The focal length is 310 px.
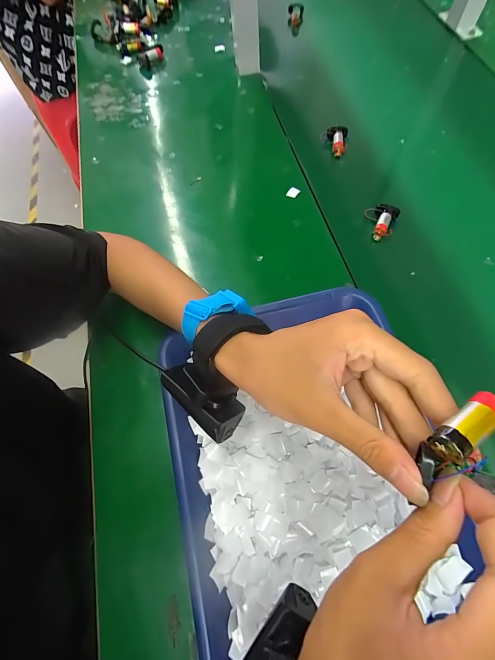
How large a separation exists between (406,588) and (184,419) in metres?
0.224

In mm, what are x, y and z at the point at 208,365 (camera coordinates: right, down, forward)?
(-27, 25, 219)

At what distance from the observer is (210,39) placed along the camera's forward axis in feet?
2.168

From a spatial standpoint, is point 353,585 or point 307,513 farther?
point 307,513

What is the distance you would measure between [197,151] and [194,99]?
156mm

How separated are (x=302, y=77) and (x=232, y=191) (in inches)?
12.97

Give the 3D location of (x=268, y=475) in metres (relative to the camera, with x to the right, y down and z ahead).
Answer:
(0.021, 0.140, 0.302)

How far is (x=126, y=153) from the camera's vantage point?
52.1 centimetres

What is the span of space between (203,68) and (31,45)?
2.204 feet

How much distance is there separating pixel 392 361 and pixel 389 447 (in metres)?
0.043

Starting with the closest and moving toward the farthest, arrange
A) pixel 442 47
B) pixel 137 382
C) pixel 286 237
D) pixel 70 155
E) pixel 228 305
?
pixel 228 305, pixel 137 382, pixel 286 237, pixel 442 47, pixel 70 155

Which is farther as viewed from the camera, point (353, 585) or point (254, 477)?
point (254, 477)

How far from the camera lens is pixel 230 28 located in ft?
2.159

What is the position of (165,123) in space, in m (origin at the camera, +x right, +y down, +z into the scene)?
(-0.146, -0.370, 0.561)

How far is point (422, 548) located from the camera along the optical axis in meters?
0.141

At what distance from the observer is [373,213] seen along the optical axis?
0.451 metres

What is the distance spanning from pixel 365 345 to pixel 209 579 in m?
0.245

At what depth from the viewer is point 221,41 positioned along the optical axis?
65.6 centimetres

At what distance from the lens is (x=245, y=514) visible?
28.7 cm

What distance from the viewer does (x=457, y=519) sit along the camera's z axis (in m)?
0.142

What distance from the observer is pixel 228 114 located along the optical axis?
56.3 cm

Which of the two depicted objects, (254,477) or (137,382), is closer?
(254,477)

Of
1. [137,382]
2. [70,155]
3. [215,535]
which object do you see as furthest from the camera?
[70,155]
